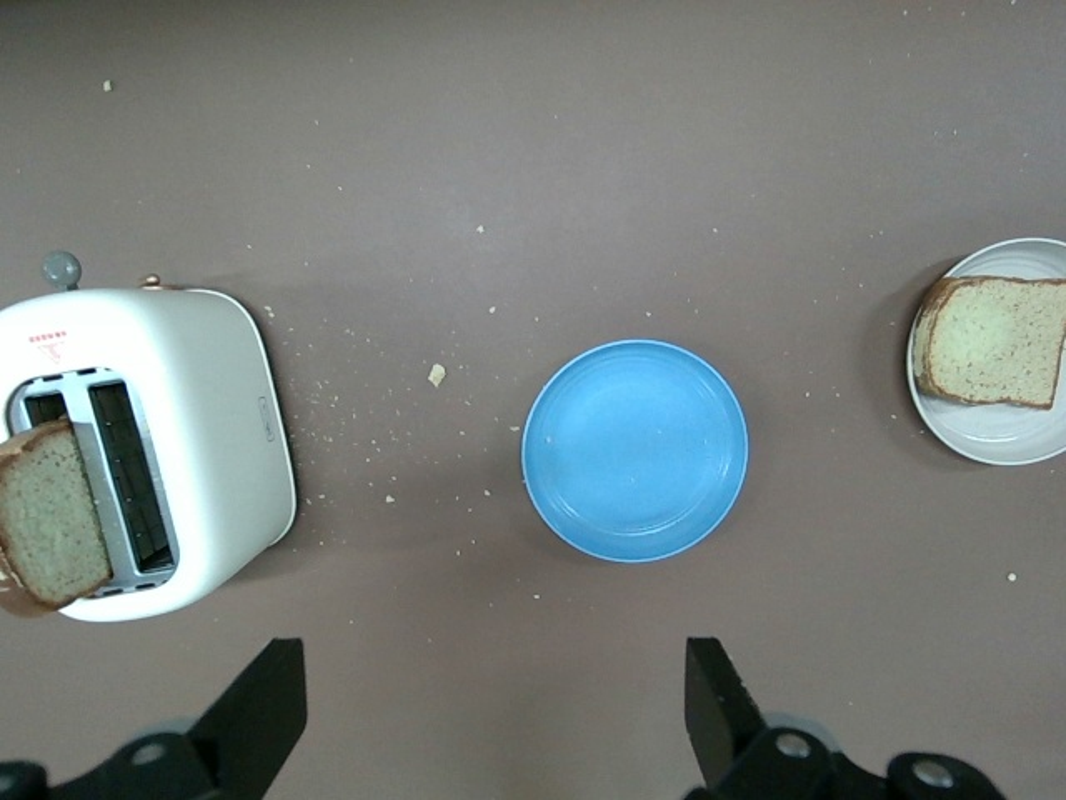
The distance separating the bread slice near x=54, y=537 and the blue plate near x=633, y=452 is roughly 42.7 cm.
The distance from the camera to the bread slice comes out to 38.5 cm.
Straight-line distance, the white toaster near x=192, y=434 to the beige plate near x=1000, y=437: 66.8 cm.
To fit around the blue plate near x=633, y=452, the fingers should spread 20.0 cm.
